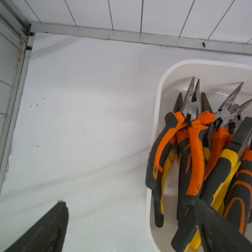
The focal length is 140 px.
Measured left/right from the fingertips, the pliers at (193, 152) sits 8.2 cm right.
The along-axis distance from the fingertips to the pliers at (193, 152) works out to 7.9 cm.
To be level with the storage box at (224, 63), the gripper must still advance 14.8 cm.
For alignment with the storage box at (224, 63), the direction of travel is right.
